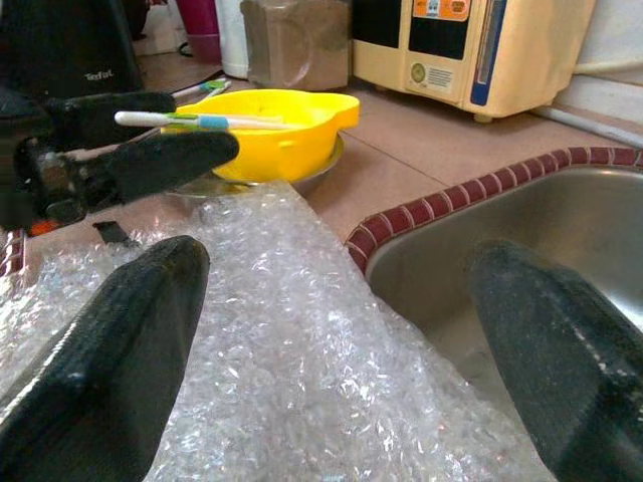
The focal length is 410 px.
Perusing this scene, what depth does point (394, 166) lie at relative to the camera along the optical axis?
1.113 ft

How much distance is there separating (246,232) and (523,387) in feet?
0.478

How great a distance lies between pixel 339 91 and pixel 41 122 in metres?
0.397

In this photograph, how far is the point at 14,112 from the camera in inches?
6.59

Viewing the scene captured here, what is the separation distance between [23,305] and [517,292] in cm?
19.7

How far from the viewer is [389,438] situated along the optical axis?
0.109m

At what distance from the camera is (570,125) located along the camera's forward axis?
40.1 cm

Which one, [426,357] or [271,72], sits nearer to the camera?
[426,357]

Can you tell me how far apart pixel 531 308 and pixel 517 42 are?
34.5cm

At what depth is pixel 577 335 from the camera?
6.1 cm

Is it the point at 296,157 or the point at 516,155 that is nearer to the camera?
the point at 296,157

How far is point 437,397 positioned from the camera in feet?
0.394

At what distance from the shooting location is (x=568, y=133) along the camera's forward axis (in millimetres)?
390

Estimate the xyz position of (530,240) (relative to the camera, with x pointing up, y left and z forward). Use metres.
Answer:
(-0.006, -0.197, 0.370)

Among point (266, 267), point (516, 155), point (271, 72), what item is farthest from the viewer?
point (271, 72)

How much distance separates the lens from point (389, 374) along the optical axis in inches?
4.90

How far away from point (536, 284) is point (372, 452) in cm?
6.5

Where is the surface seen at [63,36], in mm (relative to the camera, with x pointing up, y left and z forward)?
(189, 244, 384)

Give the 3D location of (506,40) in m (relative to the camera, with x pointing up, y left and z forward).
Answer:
(0.164, -0.160, 0.337)

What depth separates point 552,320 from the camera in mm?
67

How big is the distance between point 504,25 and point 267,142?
0.773 feet

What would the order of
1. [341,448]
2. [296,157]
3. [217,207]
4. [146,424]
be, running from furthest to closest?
[296,157] → [217,207] → [341,448] → [146,424]
